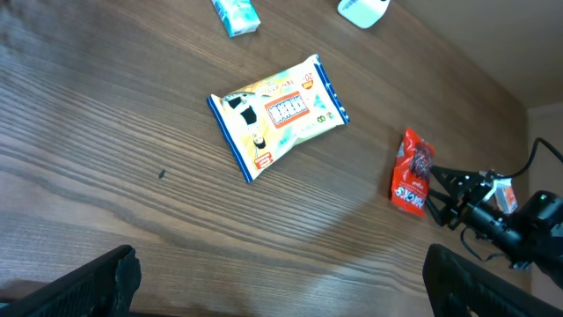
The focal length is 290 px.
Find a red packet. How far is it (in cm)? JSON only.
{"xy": [415, 154], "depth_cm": 58.8}
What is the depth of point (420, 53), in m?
0.699
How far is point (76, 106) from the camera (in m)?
0.344
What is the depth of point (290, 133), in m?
0.447
